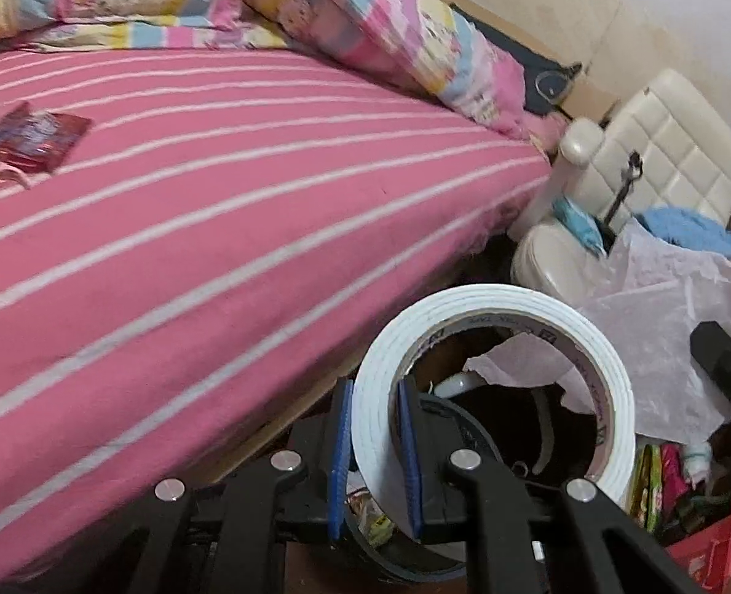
Of the white tape roll at <612, 385> and the pink striped bed at <163, 275>, nearest the camera position is the white tape roll.
In camera coordinates, the spot at <588, 362> has a depth of twelve centimetres.
Measured from the camera, the spot at <452, 7> is one hundred thirty-two centimetres away.
